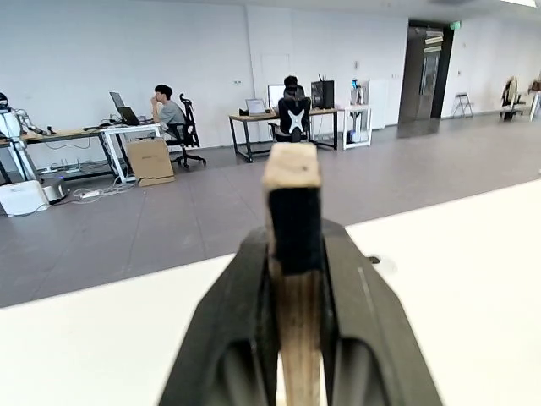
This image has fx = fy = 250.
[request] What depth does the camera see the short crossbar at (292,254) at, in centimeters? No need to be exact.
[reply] About 7 centimeters
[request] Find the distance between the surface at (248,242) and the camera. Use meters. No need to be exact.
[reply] About 0.08 meters
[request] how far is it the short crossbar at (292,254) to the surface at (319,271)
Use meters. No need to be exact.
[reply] About 0.01 meters
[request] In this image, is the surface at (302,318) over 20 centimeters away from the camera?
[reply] No
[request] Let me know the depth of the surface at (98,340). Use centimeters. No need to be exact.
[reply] About 33 centimeters
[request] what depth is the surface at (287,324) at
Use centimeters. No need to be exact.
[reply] About 8 centimeters
